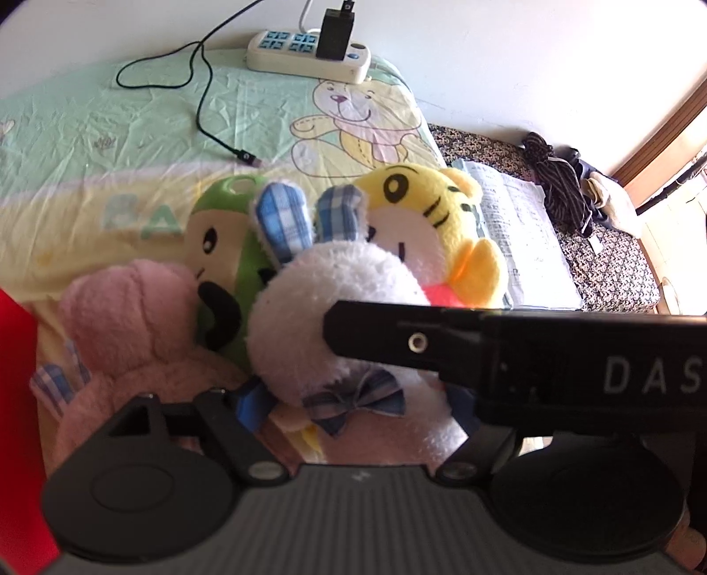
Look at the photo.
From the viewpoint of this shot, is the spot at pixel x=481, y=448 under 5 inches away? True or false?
True.
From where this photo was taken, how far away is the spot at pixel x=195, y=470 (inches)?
2.2
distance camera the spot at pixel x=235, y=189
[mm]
166
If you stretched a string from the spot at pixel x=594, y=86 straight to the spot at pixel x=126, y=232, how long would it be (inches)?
35.9
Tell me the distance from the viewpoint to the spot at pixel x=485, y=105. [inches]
22.8
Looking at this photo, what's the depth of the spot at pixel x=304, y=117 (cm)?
32.4
